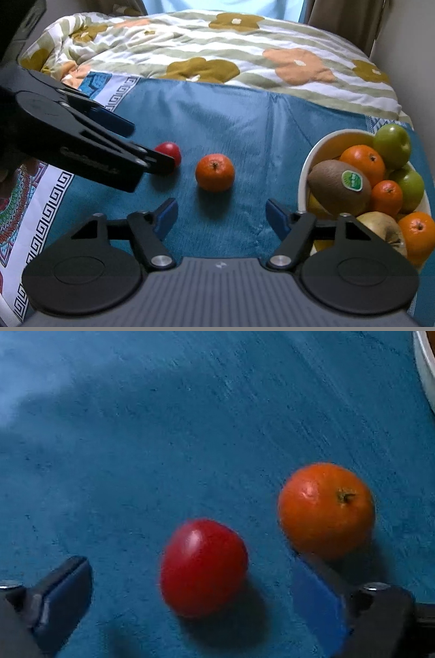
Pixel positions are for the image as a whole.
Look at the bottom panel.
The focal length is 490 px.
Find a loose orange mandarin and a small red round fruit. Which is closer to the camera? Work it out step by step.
Loose orange mandarin: pixel (325, 510), depth ≈ 17.6 cm
Small red round fruit: pixel (203, 568), depth ≈ 15.5 cm
Compare the depths: 15.5 < 17.6
Closer: small red round fruit
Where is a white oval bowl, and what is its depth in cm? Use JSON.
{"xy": [425, 341], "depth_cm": 22.3}
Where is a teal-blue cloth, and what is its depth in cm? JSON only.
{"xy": [105, 393], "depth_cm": 21.6}
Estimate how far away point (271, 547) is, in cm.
19.4
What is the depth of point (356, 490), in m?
0.180
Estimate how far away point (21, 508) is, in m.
0.184
